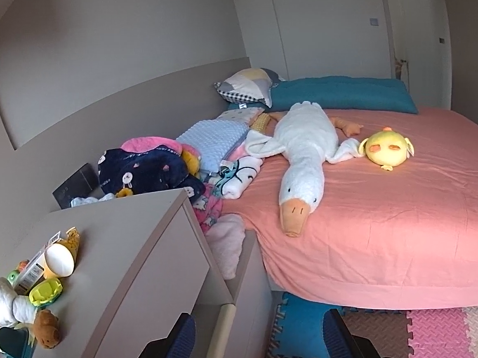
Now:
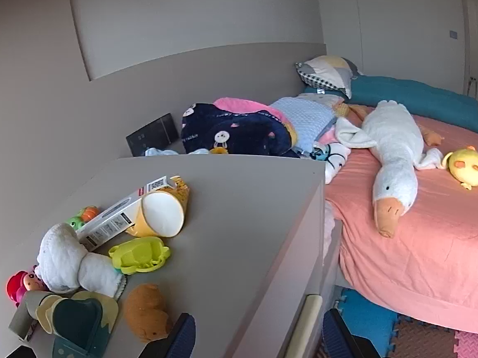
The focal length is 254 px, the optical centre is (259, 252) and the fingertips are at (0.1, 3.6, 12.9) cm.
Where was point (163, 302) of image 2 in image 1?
[56, 321]
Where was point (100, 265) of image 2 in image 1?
[24, 303]
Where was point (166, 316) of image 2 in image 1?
[54, 329]
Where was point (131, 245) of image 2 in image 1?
[39, 286]
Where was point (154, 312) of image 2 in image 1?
[46, 327]
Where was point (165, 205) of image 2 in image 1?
[60, 253]
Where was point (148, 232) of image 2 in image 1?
[51, 275]
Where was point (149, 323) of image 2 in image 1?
[43, 334]
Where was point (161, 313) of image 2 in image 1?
[51, 327]
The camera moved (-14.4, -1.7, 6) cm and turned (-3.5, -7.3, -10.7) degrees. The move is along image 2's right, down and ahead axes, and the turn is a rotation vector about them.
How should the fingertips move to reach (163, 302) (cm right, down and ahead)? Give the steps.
Same point in image 1: (56, 321)
Lens distortion: too large to triangulate
Depth ≈ 18.7 cm
Right of the camera ≈ -7.5 cm
Down from the camera ≈ 3.9 cm
Offset = (right, down, depth) - fingertips = (-7.5, 3.9, 18.7) - (0.1, 3.6, 12.9) = (-7.6, 0.3, 5.8) cm
Between the fingers? no
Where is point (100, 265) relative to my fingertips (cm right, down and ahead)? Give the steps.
Same point in image 1: (24, 303)
Lens distortion: too large to triangulate
Depth ≈ 21.0 cm
Right of the camera ≈ -15.4 cm
Down from the camera ≈ 1.3 cm
Offset = (right, down, depth) - fingertips = (-15.4, 1.3, 21.0) - (0.1, 3.6, 12.9) = (-15.5, -2.3, 8.1) cm
Between the fingers? no
